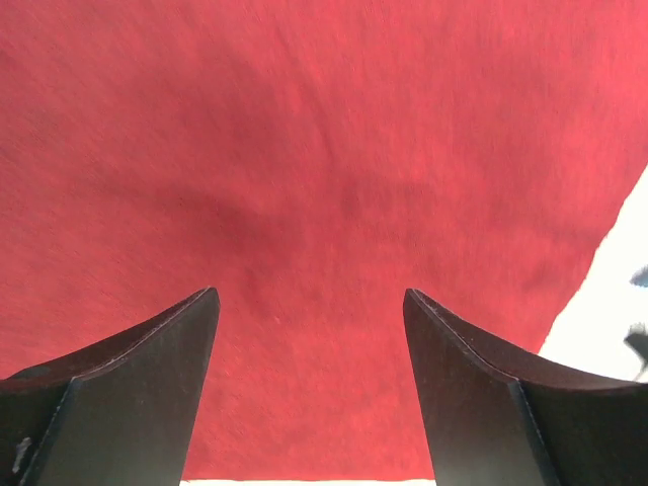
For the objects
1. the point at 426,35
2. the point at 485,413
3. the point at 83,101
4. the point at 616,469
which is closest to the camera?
the point at 616,469

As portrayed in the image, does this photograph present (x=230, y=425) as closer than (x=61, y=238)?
No

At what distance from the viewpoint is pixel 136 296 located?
20.5 centimetres

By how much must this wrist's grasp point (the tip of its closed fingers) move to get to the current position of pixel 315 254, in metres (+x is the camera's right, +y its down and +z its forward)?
(0.000, -0.015, 0.077)

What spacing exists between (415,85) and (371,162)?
46mm

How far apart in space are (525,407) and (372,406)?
0.239 meters

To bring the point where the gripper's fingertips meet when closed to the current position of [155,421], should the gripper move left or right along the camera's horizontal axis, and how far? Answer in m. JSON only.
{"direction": "left", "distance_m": 0.037}

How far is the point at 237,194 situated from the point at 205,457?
0.578 ft

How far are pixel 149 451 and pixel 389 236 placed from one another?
0.564 ft

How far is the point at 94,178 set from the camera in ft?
0.588

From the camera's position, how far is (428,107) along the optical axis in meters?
0.214

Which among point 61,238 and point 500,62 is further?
point 500,62

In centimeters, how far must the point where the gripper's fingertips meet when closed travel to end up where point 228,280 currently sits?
8.3

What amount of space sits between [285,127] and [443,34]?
95 mm

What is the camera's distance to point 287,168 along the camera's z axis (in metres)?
0.204

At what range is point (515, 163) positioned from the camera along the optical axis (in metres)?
0.244

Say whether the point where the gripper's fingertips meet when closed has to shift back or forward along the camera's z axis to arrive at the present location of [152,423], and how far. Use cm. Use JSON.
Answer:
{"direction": "back", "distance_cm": 5.2}

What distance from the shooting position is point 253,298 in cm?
22.5

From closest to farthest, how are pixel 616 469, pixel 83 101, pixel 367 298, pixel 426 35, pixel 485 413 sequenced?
1. pixel 616 469
2. pixel 485 413
3. pixel 83 101
4. pixel 426 35
5. pixel 367 298

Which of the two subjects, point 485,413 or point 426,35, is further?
point 426,35

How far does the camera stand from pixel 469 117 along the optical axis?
0.224 metres

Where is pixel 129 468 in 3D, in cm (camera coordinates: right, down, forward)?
(-4.3, 4.8, 8.6)

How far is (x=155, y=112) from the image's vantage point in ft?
0.581

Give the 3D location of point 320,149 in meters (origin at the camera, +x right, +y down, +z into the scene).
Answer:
(-0.003, -0.051, 0.205)

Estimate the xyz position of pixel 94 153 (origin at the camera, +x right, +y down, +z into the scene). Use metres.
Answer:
(-0.104, -0.042, 0.176)

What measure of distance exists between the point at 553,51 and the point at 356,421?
26.8cm

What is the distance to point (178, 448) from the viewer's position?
4.50 inches
